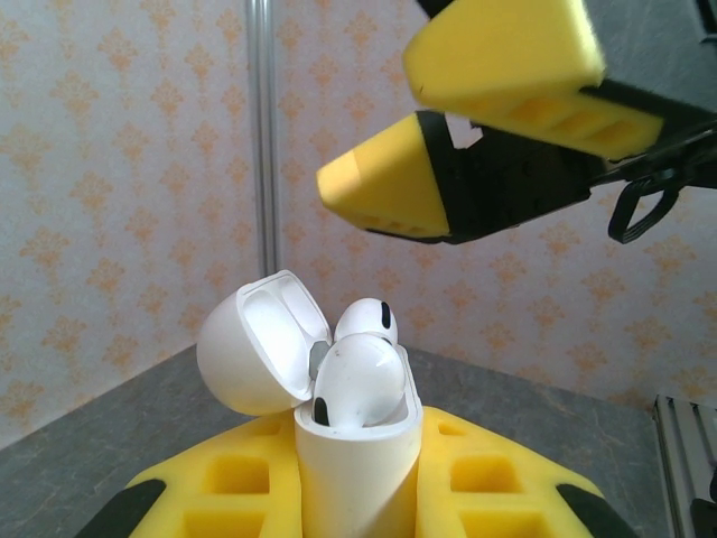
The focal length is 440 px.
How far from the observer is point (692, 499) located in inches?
19.01

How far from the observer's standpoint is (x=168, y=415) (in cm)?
59.5

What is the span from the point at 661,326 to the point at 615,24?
0.689 metres

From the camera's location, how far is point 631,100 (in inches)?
3.59

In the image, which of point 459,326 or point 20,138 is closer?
point 20,138

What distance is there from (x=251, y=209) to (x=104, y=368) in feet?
1.287

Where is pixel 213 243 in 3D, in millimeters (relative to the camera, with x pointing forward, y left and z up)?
(816, 259, 49)

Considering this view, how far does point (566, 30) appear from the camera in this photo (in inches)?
3.37

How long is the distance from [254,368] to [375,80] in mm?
752

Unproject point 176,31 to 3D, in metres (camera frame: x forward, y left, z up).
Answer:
(0.671, 0.271, 0.366)

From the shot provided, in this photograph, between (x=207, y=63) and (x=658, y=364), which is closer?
(x=658, y=364)

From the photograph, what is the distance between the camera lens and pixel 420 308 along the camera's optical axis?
81.8 cm

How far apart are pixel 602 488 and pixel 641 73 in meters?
0.546

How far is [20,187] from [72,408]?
1.032ft

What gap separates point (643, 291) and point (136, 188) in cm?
76.4

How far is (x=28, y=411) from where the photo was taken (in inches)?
22.77

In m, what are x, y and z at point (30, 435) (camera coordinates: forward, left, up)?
(0.553, 0.408, -0.209)

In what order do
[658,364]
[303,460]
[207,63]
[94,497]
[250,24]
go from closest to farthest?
[303,460] < [94,497] < [658,364] < [207,63] < [250,24]

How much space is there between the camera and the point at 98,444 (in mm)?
539

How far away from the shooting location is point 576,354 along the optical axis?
0.703 meters

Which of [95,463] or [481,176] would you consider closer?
[481,176]

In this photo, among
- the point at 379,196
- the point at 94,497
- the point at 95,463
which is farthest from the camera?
the point at 95,463

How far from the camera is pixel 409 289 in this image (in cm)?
81.9
